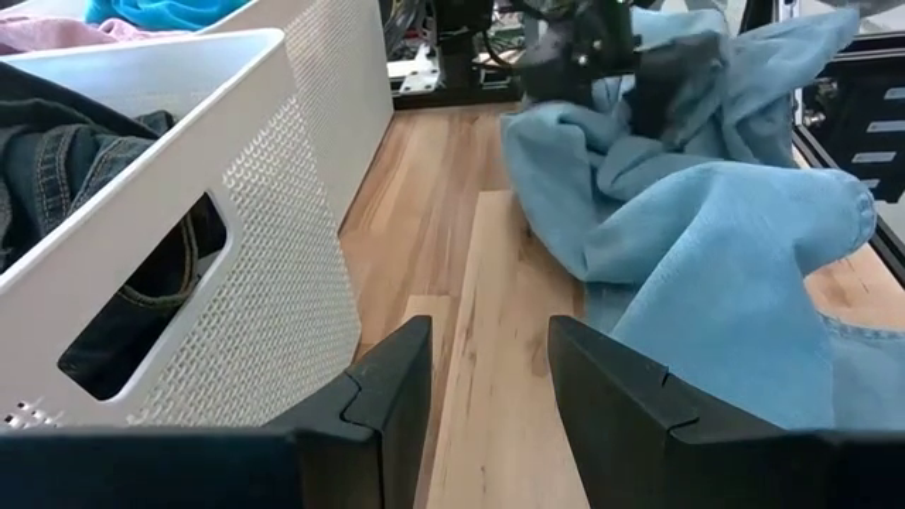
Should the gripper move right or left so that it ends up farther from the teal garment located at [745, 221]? left
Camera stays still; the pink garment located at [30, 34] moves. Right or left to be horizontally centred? right
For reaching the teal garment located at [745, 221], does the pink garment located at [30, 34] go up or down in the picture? down
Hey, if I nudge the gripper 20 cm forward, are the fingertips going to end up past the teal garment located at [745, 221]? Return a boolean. true
